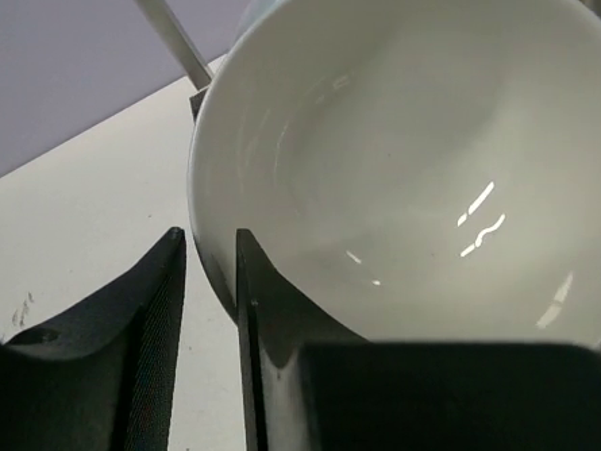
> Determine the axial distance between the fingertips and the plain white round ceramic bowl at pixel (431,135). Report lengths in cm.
4.2 centimetres.
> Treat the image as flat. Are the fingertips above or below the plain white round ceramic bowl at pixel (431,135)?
In the image, the fingertips are below the plain white round ceramic bowl at pixel (431,135).
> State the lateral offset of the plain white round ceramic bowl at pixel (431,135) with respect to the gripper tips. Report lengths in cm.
For the plain white round ceramic bowl at pixel (431,135): 7.3 centimetres to the right.
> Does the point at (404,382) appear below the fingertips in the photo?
Yes.
